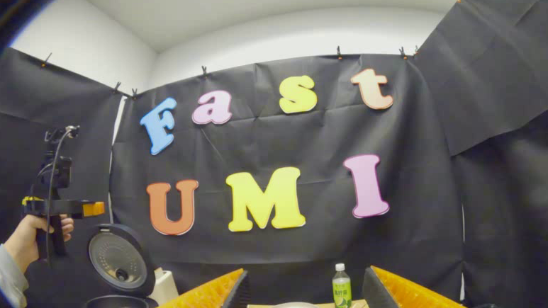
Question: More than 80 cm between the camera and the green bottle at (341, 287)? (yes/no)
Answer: no

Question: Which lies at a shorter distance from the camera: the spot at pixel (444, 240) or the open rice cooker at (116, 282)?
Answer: the open rice cooker at (116, 282)

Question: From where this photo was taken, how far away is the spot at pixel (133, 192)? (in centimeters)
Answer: Somewhere near 104 cm.

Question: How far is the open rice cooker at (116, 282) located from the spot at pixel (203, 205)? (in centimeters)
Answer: Estimated: 59 cm.

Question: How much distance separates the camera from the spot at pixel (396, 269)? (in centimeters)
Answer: Its depth is about 73 cm.

